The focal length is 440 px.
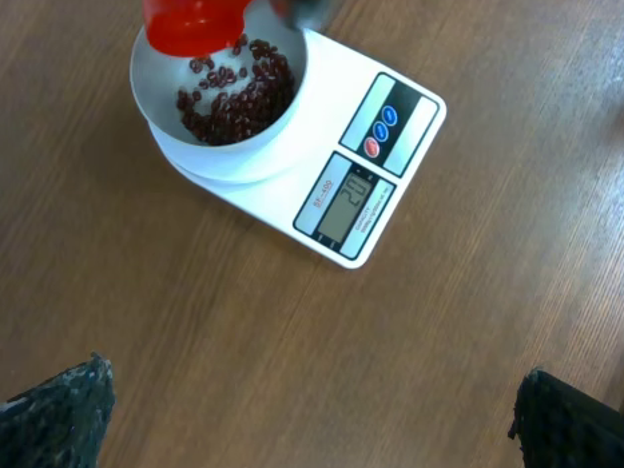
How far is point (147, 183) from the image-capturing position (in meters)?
0.372

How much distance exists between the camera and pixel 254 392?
0.338m

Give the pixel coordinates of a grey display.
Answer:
(346, 201)

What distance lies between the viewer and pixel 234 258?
35.5 cm

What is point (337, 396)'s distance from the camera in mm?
331

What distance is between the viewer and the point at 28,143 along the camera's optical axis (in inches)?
15.34

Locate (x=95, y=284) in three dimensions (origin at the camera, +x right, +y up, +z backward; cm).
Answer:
(-18.0, -4.2, -36.4)

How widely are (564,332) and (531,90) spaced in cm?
19.4

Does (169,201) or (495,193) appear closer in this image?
(495,193)

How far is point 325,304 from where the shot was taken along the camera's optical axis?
34.2 cm

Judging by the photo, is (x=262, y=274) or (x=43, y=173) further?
(x=43, y=173)

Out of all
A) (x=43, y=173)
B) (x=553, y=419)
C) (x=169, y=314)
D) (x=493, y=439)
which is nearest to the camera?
(x=553, y=419)

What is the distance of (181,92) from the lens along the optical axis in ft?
1.091

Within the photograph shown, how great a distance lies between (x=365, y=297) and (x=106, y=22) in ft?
1.118

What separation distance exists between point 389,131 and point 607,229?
0.606 ft

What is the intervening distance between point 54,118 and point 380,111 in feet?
0.946

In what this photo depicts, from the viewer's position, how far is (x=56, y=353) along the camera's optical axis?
0.358m

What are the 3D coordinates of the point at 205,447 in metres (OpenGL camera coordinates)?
(-0.083, -0.165, -0.335)
